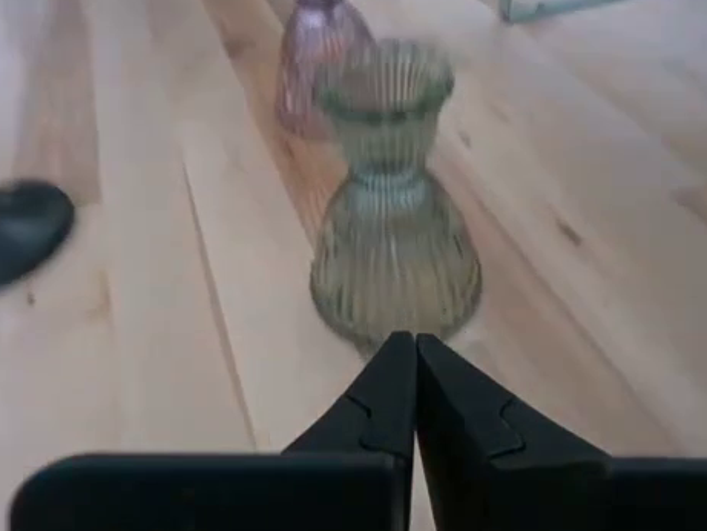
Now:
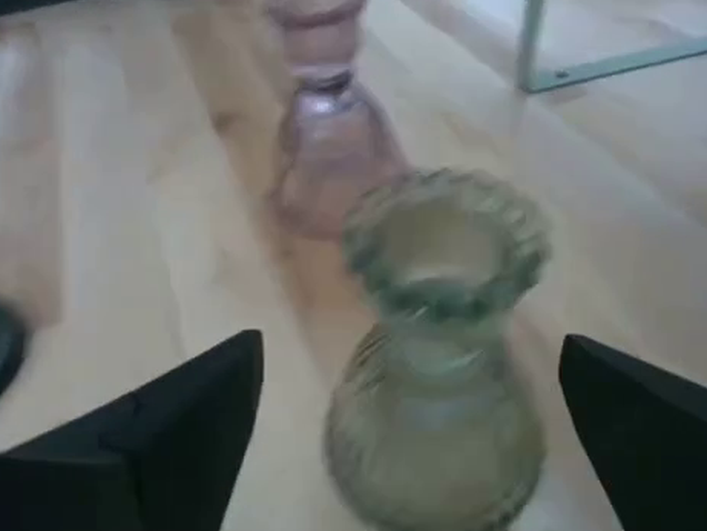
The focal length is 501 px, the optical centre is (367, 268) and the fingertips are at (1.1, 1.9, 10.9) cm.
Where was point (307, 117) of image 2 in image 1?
[302, 32]
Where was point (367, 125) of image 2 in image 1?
[355, 40]
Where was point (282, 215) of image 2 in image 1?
[283, 119]
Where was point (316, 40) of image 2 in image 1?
out of view
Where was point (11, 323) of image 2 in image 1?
[62, 198]
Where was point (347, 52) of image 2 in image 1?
out of view
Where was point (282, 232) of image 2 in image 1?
[283, 132]
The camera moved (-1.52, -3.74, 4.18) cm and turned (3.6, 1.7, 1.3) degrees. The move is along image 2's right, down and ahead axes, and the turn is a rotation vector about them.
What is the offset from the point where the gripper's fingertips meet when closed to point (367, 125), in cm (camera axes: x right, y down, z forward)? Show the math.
In image 1: (355, 40)
Lens distortion: small
Corrected for the turn = (355, 40) rotated by (-3.6, -1.7, -1.3) degrees = (336, 77)
Parallax in y = 77 − 125 = -48 px
Pixels from centre = 77 − 268 = -191 px
Depth = (focal length × move down − pixels from centre × move ahead) / parallax = (501 × (-3.74) − (-191) × 4.18) / (-48) = (-1873.74 − (-798.38)) / (-48) = -1075.36 / (-48) = 22.4 cm
Right of the camera = (x − centre x) × depth / focal length = (367 − 367) × 22.4 / 501 = 0.0 cm
Down from the camera = (y − centre y) × depth / focal length = (125 − 268) × 22.4 / 501 = -6.4 cm
Offset = (right, down, depth) − fingertips = (0.0, -6.4, 22.4) − (1.1, 1.9, 10.9) = (-1.1, -8.3, 11.5) cm
Between the fingers? no
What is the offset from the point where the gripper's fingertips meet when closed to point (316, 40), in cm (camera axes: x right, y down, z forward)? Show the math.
In image 1: out of view, so can't triangulate
Depth ≈ 17.9 cm
Right of the camera = (x − centre x) × depth / focal length = (316 − 367) × 17.9 / 501 = -1.8 cm
Down from the camera = (y − centre y) × depth / focal length = (40 − 268) × 17.9 / 501 = -8.1 cm
Offset = (right, down, depth) − fingertips = (-1.8, -8.1, 17.9) − (1.1, 1.9, 10.9) = (-2.9, -10.0, 7.0) cm
Between the fingers? no
